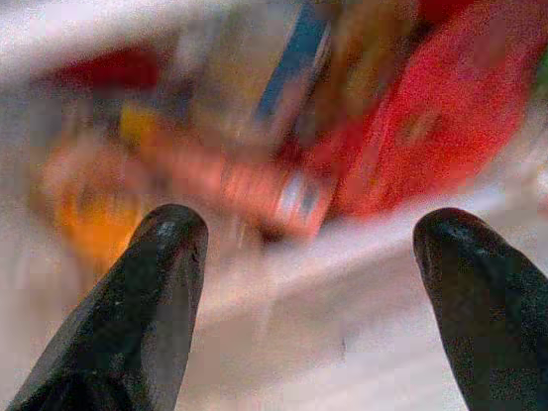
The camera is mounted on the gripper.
the spot at pixel (x=346, y=153) camera range ... 28.9 centimeters.
the spot at pixel (x=354, y=227) range from camera ... 29.8 centimeters.
est. distance the spot at pixel (x=363, y=139) to the spot at pixel (x=346, y=153) ... 1.5 centimeters.
the spot at pixel (x=183, y=305) → the spot at pixel (x=89, y=233) length ... 20.2 centimeters.
nearer of the spot at pixel (x=318, y=130) and the spot at pixel (x=183, y=305) ... The spot at pixel (x=183, y=305).
the spot at pixel (x=363, y=139) depth ... 28.6 centimeters.
the spot at pixel (x=89, y=233) depth from viewpoint ... 25.6 centimeters.
range to the spot at pixel (x=343, y=193) ... 29.3 centimeters.
